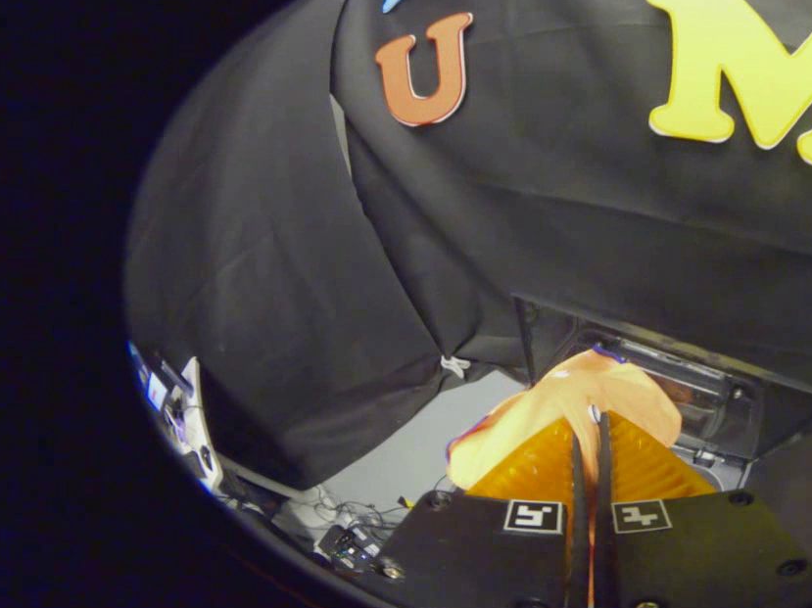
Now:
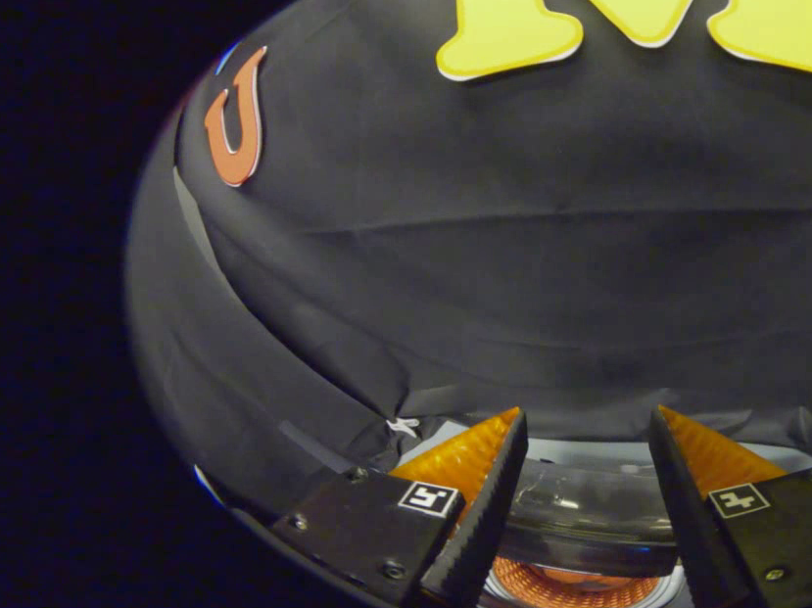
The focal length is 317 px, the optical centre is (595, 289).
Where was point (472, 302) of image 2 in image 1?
[590, 267]
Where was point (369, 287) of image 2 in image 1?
[504, 237]
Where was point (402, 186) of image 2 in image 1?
[584, 177]
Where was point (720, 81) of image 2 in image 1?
[794, 171]
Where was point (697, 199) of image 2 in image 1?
[762, 234]
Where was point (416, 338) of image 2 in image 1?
[517, 287]
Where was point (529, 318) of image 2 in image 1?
[626, 288]
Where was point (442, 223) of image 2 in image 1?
[601, 208]
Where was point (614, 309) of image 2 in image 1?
[688, 293]
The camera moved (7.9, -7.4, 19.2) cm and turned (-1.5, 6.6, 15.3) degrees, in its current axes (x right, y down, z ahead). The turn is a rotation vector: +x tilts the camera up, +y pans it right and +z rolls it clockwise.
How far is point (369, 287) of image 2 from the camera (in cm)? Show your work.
In image 1: (504, 237)
Lens distortion: too large to triangulate
Depth by eye ≈ 42.6 cm
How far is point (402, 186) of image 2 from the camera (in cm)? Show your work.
In image 1: (584, 177)
Lens distortion: too large to triangulate
Depth by eye ≈ 27.1 cm
